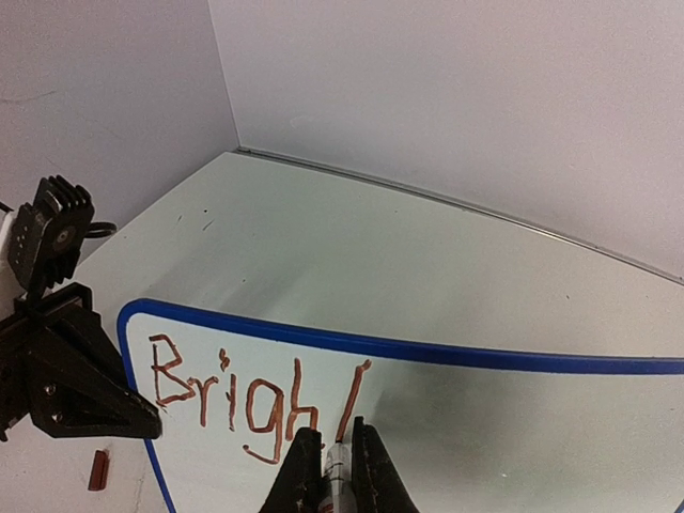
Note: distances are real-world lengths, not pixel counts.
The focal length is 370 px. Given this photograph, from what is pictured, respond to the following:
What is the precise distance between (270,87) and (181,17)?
0.21m

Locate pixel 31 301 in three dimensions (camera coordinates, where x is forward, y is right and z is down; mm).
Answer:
(157, -169, 25)

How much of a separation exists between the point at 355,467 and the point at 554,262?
1.389 ft

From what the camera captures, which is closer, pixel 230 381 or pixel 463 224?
pixel 230 381

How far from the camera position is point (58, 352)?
0.15 meters

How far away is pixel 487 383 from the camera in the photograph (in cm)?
11.4

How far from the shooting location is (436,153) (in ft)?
1.65

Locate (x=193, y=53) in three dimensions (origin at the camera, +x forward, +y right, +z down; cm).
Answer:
(55.3, -24.7, -36.1)

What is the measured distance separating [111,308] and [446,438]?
0.45 m

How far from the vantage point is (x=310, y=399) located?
135 mm

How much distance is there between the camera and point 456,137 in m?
0.47

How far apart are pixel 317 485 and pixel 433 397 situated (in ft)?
0.20

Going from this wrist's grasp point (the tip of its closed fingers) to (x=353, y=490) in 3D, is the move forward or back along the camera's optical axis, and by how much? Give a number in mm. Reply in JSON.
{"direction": "back", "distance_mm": 22}

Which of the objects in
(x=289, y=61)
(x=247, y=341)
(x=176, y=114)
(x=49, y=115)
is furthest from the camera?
(x=176, y=114)

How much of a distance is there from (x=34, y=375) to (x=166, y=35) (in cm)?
57.0

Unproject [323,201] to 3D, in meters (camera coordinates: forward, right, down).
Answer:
(0.534, -0.015, -0.082)

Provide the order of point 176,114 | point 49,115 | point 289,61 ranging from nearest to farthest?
point 49,115 < point 289,61 < point 176,114

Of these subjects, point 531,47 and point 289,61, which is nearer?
point 531,47

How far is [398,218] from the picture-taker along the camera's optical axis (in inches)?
19.24

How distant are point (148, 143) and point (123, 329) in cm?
50.5

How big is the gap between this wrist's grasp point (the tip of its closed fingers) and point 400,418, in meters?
0.04

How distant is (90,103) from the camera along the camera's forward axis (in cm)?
43.6

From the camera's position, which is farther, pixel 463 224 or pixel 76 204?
pixel 463 224

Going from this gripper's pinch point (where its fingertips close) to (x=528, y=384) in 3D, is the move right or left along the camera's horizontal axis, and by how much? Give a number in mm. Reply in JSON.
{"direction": "right", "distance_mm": 65}

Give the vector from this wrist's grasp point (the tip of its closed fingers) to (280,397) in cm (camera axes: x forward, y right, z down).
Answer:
(4.4, -2.3, 0.4)

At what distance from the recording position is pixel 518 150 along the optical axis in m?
0.43

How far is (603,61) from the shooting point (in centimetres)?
29.3
